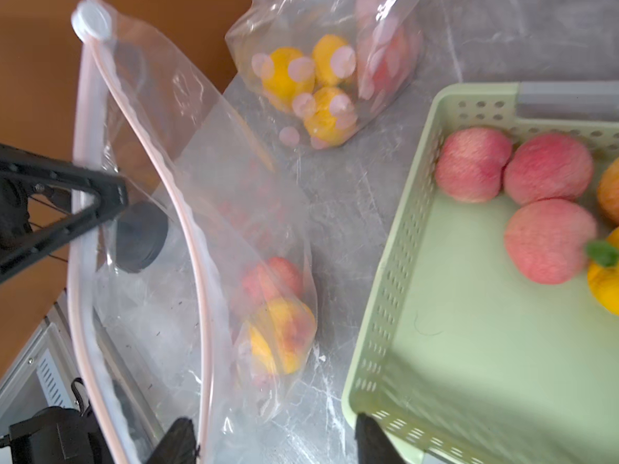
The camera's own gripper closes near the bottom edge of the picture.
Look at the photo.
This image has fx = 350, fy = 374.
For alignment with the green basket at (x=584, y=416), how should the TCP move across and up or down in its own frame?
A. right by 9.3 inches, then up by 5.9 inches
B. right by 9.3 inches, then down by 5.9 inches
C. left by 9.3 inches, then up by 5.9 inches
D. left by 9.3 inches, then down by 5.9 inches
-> B. right by 9.3 inches, then down by 5.9 inches
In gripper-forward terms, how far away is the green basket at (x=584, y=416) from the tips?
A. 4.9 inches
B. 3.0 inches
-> A. 4.9 inches
